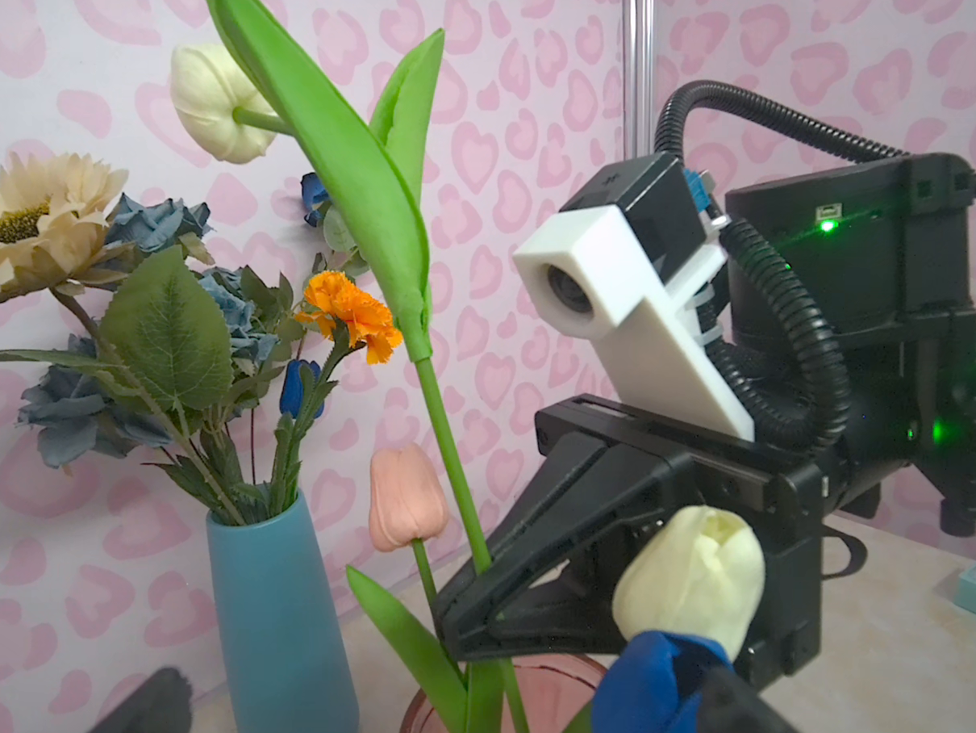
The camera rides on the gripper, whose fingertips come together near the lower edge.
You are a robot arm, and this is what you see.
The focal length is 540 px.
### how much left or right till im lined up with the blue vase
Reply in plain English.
110 mm left, approximately.

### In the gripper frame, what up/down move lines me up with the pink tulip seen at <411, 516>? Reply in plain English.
Move 58 mm down.

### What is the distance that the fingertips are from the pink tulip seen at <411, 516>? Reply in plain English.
roughly 133 mm

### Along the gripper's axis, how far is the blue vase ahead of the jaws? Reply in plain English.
That'd be 218 mm.

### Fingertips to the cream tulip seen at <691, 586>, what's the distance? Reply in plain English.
About 79 mm straight-line.

